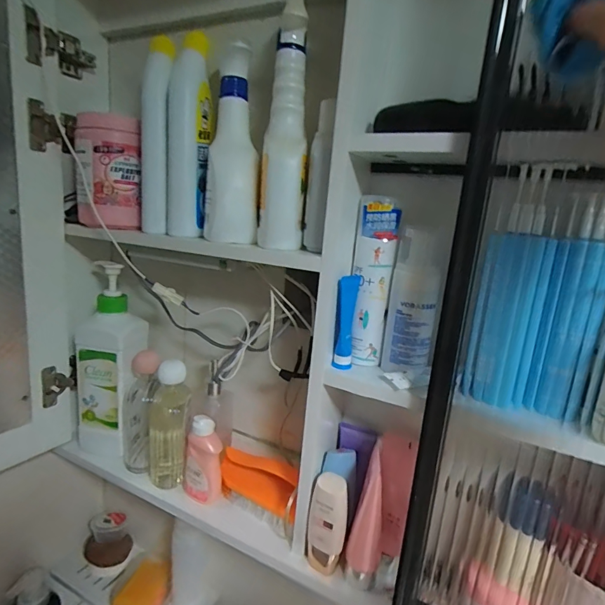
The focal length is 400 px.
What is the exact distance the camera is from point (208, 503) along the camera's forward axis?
0.513 metres

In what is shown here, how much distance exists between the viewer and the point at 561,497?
1.253ft

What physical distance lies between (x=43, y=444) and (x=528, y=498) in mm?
616

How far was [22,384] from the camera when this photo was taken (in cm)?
53.7

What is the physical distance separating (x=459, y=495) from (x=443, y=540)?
0.190 feet

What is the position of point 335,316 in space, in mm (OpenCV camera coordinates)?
(34, 15, 410)

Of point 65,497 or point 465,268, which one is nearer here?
point 465,268

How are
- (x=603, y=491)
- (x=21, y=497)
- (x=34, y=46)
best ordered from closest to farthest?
(x=603, y=491), (x=34, y=46), (x=21, y=497)

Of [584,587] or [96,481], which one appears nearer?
[584,587]

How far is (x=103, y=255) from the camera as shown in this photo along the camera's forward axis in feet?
2.048

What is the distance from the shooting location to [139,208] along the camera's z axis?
1.714 ft

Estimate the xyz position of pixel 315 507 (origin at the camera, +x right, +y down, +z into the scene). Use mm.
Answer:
(14, 222, 431)

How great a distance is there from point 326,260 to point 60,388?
448 mm

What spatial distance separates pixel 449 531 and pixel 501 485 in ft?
0.279

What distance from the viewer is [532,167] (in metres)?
0.353

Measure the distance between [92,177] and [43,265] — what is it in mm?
142

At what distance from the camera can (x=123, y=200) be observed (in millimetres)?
519

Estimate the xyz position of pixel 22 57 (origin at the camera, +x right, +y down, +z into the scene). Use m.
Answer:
(-0.352, -0.309, 0.503)

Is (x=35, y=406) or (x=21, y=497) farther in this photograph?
(x=21, y=497)

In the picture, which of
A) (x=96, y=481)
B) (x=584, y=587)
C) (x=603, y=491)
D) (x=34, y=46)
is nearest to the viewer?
(x=584, y=587)

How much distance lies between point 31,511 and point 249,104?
2.336 ft

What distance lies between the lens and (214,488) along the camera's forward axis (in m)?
0.518

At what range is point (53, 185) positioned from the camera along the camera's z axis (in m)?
0.534
